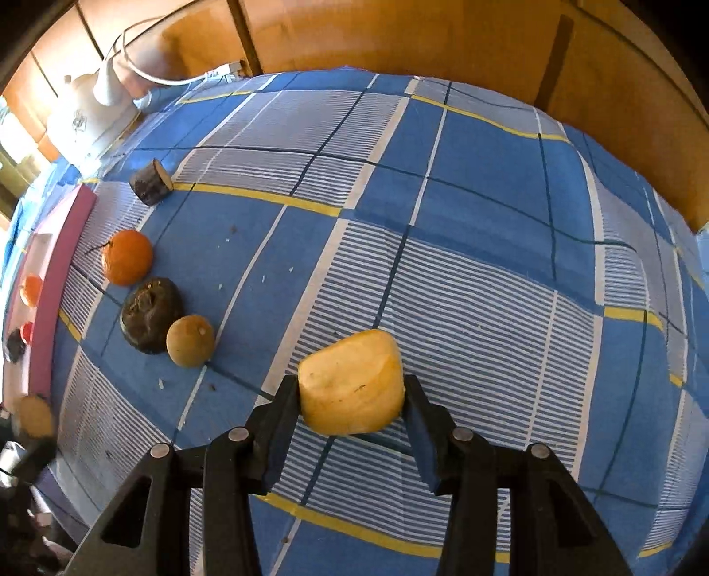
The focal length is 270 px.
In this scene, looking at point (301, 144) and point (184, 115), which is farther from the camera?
point (184, 115)

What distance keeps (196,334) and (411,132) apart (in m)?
0.203

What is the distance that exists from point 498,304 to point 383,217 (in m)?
0.081

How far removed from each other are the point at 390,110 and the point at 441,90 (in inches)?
2.97

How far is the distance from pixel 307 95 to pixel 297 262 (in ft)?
0.655

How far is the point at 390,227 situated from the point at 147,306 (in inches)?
5.72

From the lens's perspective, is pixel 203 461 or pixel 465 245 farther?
pixel 465 245

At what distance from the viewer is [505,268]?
134 millimetres

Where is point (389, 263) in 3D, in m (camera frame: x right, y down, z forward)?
(0.021, -0.024, 0.141)

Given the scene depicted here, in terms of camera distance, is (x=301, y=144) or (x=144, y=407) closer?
(x=144, y=407)

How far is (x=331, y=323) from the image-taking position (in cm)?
13.3

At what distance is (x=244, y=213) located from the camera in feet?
0.533

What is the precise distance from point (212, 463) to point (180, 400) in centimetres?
8.5

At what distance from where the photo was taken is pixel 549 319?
0.400 feet

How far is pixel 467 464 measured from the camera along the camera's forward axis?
0.063 metres

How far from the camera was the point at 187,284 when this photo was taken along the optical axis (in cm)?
14.9

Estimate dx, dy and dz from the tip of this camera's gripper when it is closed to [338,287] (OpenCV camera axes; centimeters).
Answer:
(-0.6, -4.8, 1.0)

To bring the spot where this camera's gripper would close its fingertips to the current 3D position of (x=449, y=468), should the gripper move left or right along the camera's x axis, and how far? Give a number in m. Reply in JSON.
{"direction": "right", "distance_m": 0.028}

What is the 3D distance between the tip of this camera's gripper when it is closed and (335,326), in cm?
2.9

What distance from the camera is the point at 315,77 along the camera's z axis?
22.2 centimetres

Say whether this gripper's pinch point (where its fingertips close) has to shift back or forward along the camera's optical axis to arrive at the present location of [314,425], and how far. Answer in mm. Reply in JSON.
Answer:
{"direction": "back", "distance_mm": 27}

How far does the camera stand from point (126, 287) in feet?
0.504

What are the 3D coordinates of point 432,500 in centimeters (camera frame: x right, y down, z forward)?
(3.9, 8.9, 9.9)

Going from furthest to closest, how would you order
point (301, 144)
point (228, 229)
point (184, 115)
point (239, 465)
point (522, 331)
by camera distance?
point (184, 115) → point (301, 144) → point (228, 229) → point (522, 331) → point (239, 465)

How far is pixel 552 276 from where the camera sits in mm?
129

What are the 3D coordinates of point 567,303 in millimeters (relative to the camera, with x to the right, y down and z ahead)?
(130, -3, 123)

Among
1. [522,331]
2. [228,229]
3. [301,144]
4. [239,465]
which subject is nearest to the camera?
[239,465]
